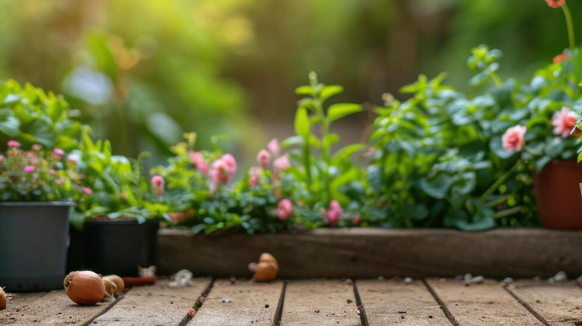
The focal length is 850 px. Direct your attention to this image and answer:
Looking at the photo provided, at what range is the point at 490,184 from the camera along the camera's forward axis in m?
2.78

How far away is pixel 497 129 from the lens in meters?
2.66

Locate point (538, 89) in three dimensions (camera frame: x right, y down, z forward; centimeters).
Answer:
(81, -24, 273)

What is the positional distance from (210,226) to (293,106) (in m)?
11.1

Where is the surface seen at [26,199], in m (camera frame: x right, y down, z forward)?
(-0.72, 0.10, 2.38)

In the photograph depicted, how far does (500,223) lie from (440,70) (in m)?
4.55

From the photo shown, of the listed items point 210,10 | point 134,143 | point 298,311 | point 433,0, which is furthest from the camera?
point 210,10

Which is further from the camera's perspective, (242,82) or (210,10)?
(242,82)

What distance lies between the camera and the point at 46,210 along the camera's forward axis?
234 centimetres

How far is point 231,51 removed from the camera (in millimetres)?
10746

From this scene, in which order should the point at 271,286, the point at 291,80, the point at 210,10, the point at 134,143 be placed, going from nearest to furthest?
the point at 271,286 < the point at 134,143 < the point at 210,10 < the point at 291,80

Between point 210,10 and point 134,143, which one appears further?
point 210,10

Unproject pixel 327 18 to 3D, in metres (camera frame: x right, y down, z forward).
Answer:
(0.38, -1.50, 8.78)

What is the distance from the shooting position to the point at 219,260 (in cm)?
267

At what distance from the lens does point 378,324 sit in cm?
182

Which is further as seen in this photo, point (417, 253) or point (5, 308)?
point (417, 253)

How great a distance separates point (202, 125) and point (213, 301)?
20.4 feet

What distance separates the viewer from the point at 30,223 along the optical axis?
2335mm

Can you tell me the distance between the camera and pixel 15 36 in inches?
270

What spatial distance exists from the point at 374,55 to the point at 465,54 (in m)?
3.42

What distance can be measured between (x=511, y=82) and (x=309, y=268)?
89 cm

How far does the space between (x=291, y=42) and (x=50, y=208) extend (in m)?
10.6

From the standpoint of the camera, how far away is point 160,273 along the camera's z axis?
8.84 ft
